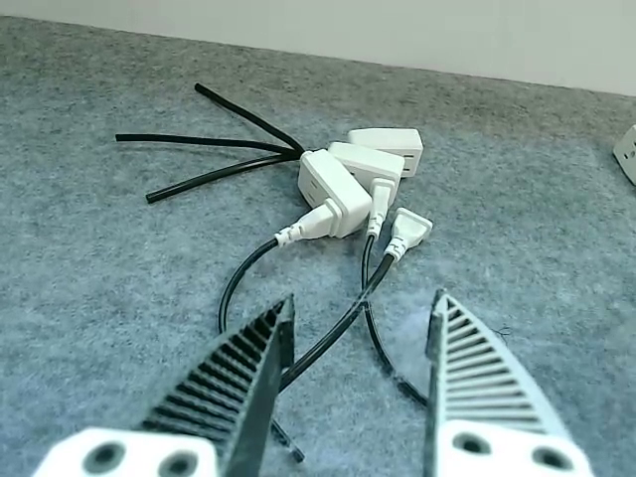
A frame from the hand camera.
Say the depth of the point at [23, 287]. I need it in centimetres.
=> I'd estimate 20.8 centimetres.
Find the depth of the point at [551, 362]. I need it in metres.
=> About 0.225 metres.
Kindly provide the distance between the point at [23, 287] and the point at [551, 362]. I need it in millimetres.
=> approx 256 millimetres
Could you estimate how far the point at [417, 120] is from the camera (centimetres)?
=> It's roughly 36.3 centimetres from the lens.
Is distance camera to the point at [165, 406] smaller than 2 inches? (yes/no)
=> No
